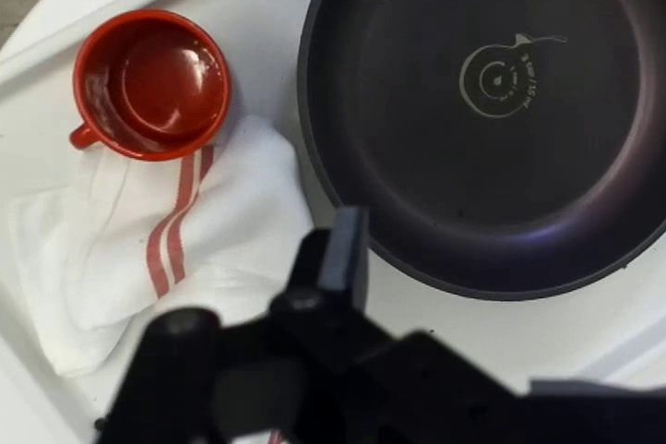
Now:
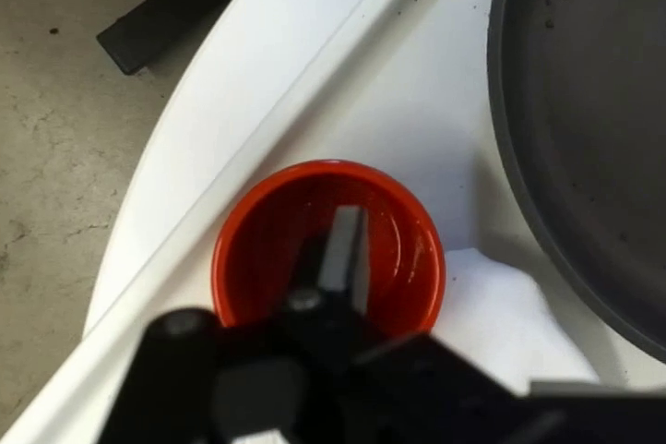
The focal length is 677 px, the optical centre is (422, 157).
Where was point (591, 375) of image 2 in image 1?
[305, 223]
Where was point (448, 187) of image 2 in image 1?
[272, 76]
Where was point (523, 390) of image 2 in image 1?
[256, 214]
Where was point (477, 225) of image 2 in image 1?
[282, 109]
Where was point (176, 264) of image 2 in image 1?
[62, 50]
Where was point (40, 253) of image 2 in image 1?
out of view
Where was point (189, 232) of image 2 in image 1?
[78, 32]
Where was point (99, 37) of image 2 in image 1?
out of view
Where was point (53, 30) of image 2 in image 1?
out of view
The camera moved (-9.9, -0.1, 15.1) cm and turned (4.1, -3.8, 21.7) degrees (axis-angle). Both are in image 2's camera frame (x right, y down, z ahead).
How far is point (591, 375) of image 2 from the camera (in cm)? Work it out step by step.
In image 1: (305, 223)
Lens distortion: small
Corrected for the turn = (305, 223) rotated by (-4.1, 3.8, -21.7) degrees = (390, 301)
Parallax in x = 390 - 591 = -201 px
Pixels from centre = 390 - 422 = -32 px
Depth = (focal length * move right - pixels from centre * move ahead) / parallax = (677 * (-9.9) - (-32) * 15.1) / (-201) = (-6702.3 - (-483.2)) / (-201) = -6219.1 / (-201) = 30.9 cm
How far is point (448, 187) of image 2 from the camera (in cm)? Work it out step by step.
In image 1: (272, 76)
Lens distortion: small
Corrected for the turn = (272, 76) rotated by (-4.1, 3.8, -21.7) degrees = (308, 176)
Parallax in x = 308 - 448 = -140 px
Pixels from centre = 308 - 422 = -114 px
Depth = (focal length * move right - pixels from centre * move ahead) / parallax = (677 * (-9.9) - (-114) * 15.1) / (-140) = (-6702.3 - (-1721.4)) / (-140) = -4980.9 / (-140) = 35.6 cm
